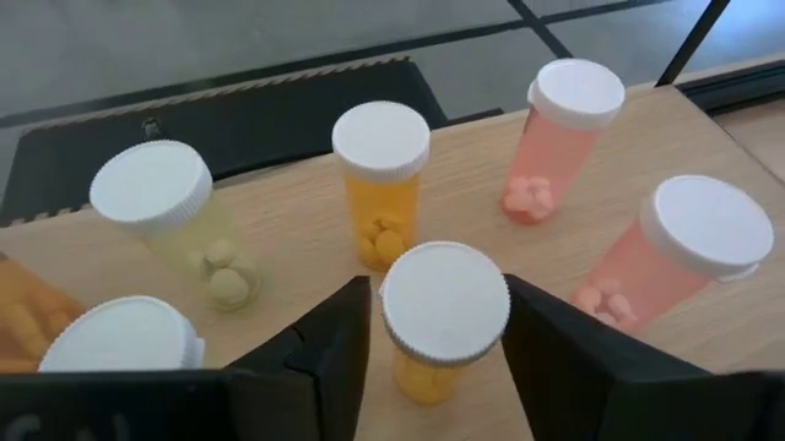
[request] How far is the orange bottle from where the fingertips are (millimetres)?
[reply] Around 31 mm
